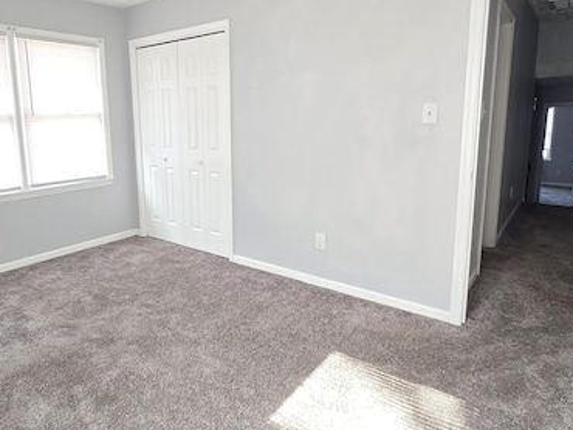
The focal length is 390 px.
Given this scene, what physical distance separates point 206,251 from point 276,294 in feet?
3.76

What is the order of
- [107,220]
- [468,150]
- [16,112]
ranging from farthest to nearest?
[107,220] → [16,112] → [468,150]

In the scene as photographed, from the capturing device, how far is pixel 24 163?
324cm

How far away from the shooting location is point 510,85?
4.20m

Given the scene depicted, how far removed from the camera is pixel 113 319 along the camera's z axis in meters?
2.57

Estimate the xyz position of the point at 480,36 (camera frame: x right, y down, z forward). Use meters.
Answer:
(1.07, -1.03, 2.36)

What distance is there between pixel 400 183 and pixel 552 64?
450cm

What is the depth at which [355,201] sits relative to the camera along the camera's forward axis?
296 centimetres

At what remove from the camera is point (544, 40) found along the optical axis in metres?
5.82

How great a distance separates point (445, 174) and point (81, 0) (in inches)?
141

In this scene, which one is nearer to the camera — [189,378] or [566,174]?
[189,378]

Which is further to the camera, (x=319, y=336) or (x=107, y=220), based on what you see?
(x=107, y=220)

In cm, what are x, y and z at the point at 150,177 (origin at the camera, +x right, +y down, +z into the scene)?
(-155, -43, 415)

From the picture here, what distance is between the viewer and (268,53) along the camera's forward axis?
3.04 metres

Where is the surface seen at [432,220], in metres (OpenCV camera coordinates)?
(0.90, 0.02, 2.72)

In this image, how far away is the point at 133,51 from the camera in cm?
384

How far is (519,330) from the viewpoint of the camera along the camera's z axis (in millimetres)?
2735

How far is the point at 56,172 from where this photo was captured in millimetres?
3532

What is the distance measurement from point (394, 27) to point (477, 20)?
0.46 meters

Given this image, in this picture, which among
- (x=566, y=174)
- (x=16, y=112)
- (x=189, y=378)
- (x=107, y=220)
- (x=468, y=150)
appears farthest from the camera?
(x=566, y=174)

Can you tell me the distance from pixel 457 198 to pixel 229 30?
7.15ft

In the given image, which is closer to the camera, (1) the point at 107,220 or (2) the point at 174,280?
(2) the point at 174,280

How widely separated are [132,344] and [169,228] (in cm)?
199
